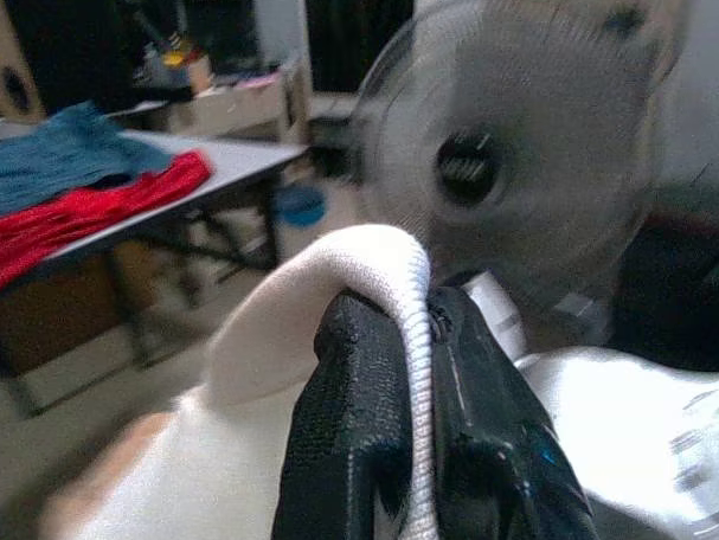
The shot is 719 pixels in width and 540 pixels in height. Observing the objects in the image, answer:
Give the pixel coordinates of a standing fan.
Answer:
(514, 136)

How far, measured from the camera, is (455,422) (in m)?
0.060

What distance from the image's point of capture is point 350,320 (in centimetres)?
7.3

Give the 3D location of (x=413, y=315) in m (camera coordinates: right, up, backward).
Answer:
(0.008, -0.007, -0.073)

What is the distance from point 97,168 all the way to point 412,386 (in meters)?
0.773

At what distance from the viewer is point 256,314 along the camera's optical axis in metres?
0.110

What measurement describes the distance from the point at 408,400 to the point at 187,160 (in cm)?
78.1

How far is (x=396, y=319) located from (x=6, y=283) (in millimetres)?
592

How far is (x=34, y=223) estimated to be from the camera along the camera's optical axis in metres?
0.581

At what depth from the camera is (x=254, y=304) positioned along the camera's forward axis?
109 mm

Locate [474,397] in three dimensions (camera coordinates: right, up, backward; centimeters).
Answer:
(1.5, -1.7, -6.3)

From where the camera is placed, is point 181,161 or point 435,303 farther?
point 181,161

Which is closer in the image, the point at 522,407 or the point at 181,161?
the point at 522,407

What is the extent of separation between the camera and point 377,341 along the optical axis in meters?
0.071

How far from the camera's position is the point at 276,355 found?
0.383 feet

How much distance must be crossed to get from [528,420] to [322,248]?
0.047 meters

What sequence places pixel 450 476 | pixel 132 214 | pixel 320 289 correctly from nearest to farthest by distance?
pixel 450 476, pixel 320 289, pixel 132 214

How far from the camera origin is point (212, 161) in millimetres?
848
